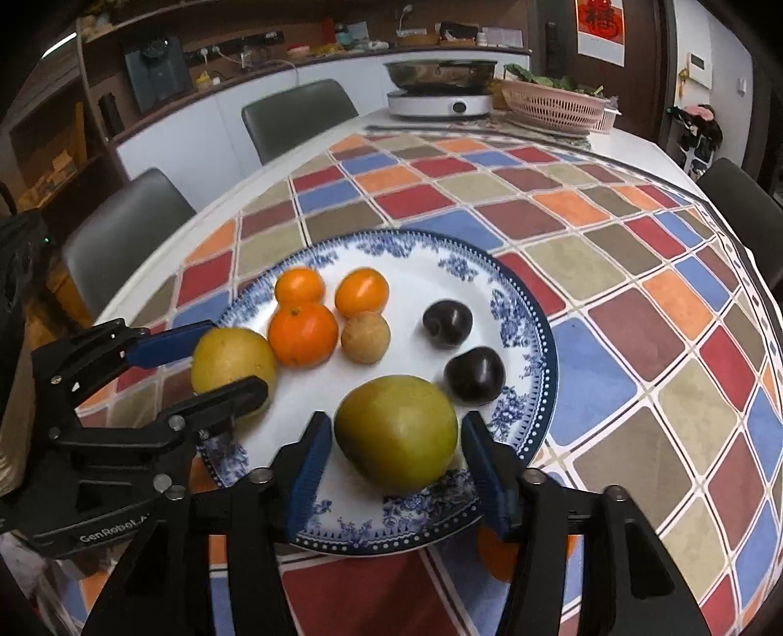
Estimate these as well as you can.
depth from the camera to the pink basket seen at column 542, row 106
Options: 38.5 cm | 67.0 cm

38.5 cm

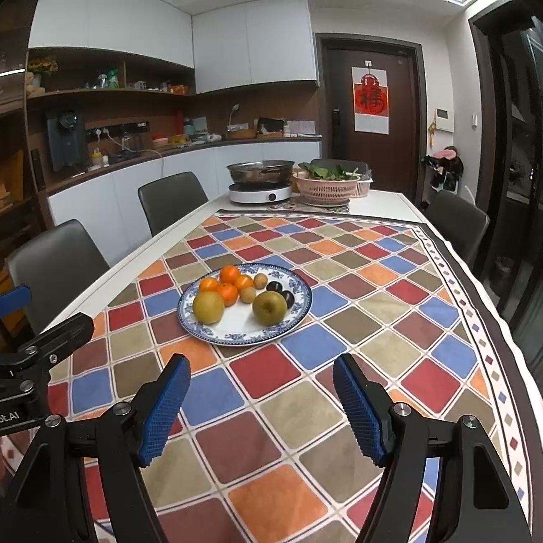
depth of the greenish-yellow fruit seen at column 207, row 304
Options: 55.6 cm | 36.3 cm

36.3 cm

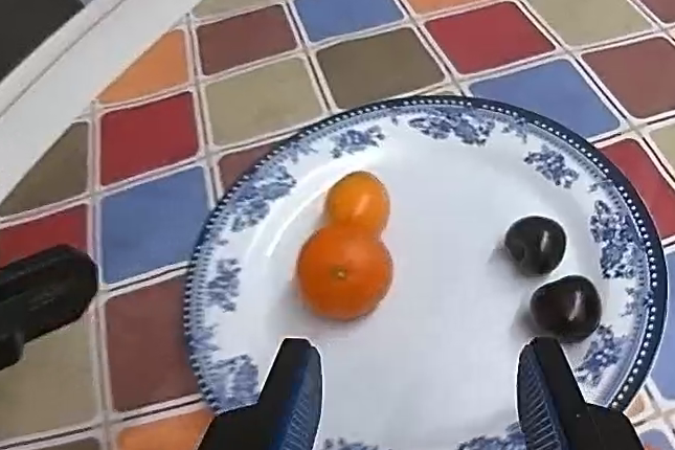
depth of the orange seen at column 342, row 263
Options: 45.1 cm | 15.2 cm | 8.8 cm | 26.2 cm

26.2 cm

